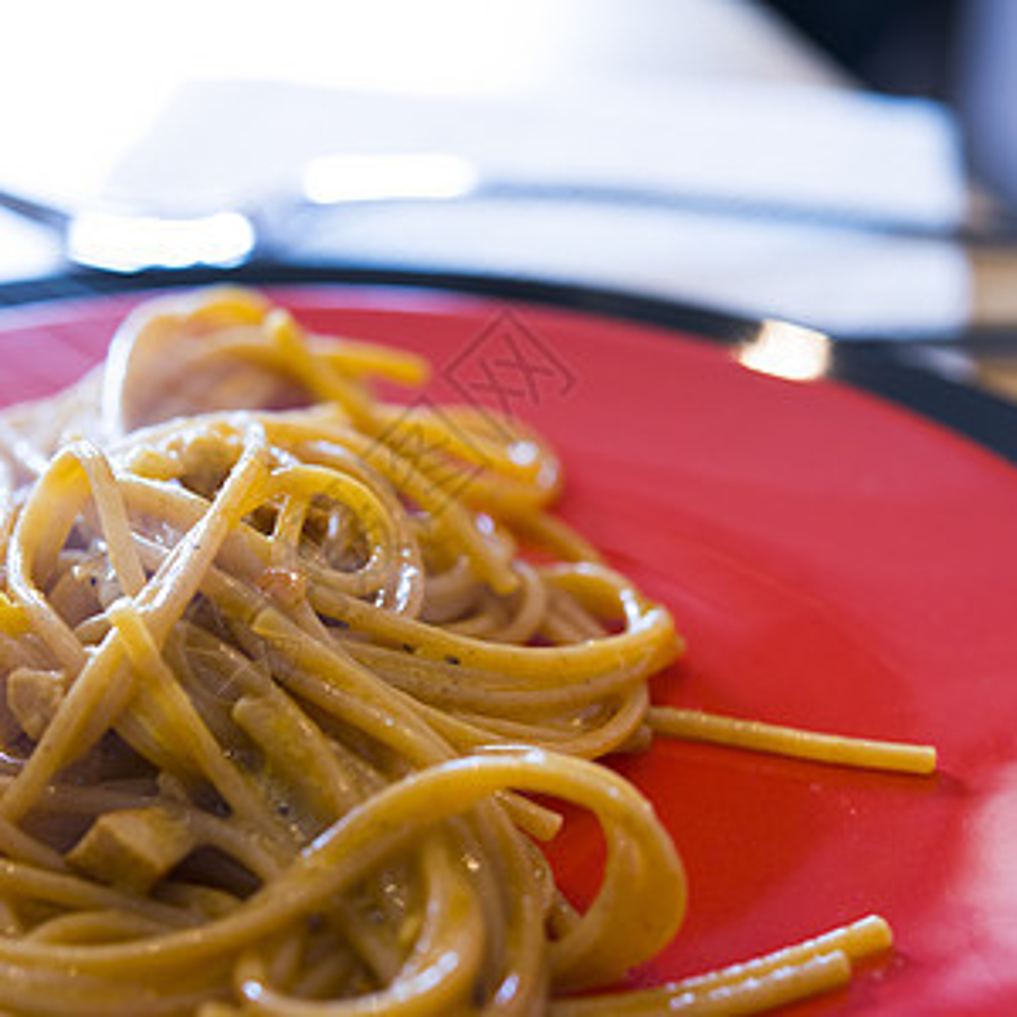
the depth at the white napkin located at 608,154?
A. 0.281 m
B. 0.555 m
B. 0.555 m
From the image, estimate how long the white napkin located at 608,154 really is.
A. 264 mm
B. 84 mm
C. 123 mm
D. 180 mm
D. 180 mm
